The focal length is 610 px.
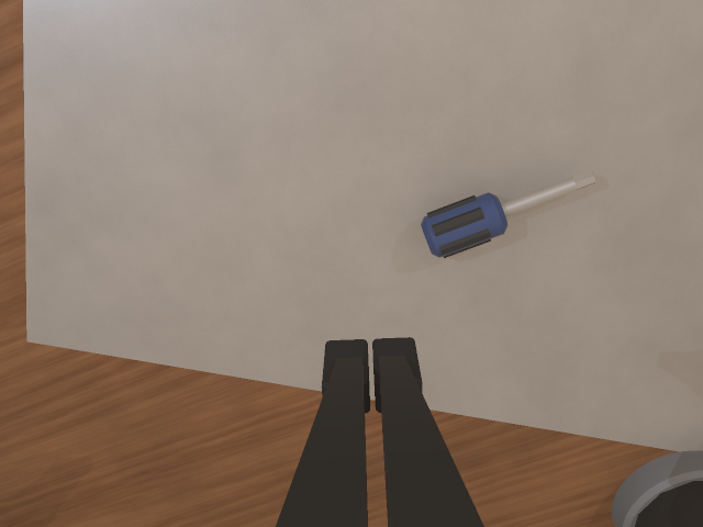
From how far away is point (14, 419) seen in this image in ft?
1.231

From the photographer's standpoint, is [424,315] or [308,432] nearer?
[424,315]

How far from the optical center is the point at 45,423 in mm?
377

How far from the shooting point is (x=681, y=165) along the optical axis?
0.311 meters

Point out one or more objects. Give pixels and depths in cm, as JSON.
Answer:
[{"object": "screwdriver", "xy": [486, 216], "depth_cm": 29.8}]

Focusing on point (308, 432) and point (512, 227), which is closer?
point (512, 227)

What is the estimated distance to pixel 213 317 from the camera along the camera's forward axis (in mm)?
346

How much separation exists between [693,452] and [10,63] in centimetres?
44.7

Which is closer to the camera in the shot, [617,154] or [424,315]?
[617,154]

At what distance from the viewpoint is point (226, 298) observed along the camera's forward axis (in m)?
0.341

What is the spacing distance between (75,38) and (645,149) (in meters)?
0.281

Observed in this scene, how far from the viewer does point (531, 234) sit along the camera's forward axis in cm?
32.6

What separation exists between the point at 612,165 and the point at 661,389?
15.0 cm

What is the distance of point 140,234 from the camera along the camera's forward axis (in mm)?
324

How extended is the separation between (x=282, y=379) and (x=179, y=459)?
0.093 m

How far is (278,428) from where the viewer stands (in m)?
0.380

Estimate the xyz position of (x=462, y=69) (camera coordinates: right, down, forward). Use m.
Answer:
(0.053, -0.092, 0.290)

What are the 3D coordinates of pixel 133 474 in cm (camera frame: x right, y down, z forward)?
(-14.1, 13.7, 39.5)
